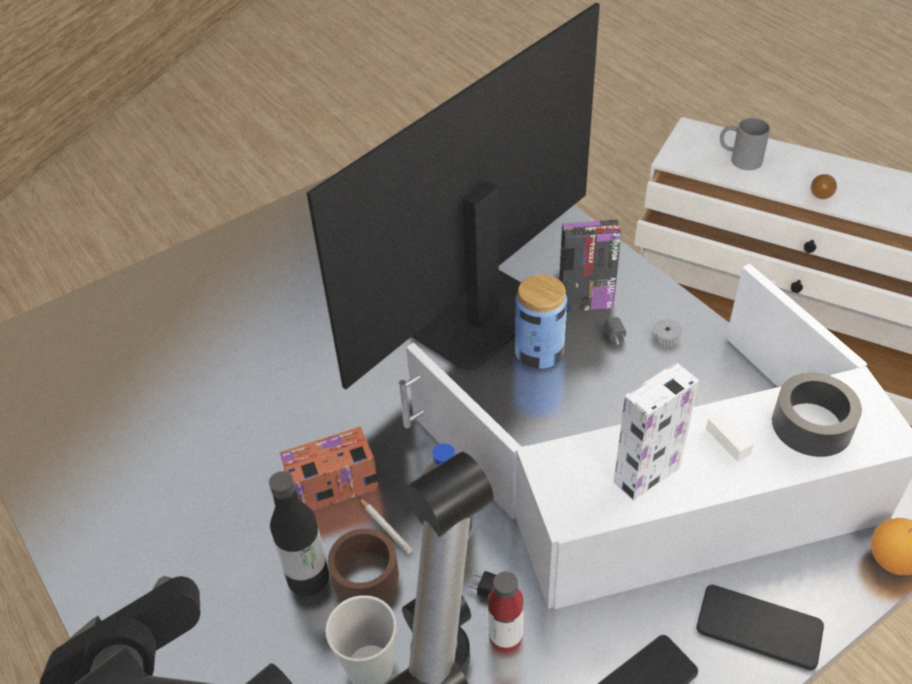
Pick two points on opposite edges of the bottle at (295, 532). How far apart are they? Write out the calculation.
Actual size ≈ 5.9 cm
Edges: (273, 539), (318, 527)
Size in the image = √((318 - 273)² + (539 - 527)²) = 47 px
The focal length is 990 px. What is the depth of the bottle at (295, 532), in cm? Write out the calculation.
Depth = focal length × actual size / size in the image = 990 × 5.9 / 47 = 124.3 cm
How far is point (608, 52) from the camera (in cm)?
349.8
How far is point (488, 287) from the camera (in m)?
1.66
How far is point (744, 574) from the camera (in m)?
1.37
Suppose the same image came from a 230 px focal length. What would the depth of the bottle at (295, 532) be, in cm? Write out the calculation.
Depth = focal length × actual size / size in the image = 230 × 5.9 / 47 = 28.9 cm
